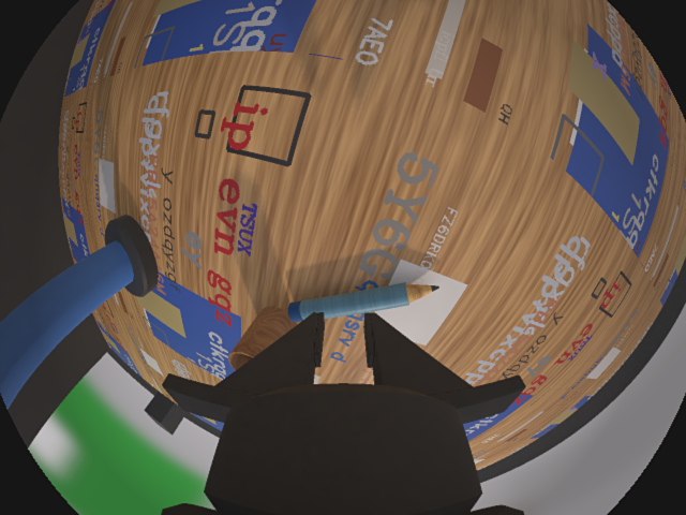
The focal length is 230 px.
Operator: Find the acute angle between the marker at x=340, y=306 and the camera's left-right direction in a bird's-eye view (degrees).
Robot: 18
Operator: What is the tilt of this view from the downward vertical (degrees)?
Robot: 27
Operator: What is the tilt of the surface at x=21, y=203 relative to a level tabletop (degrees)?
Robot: 90
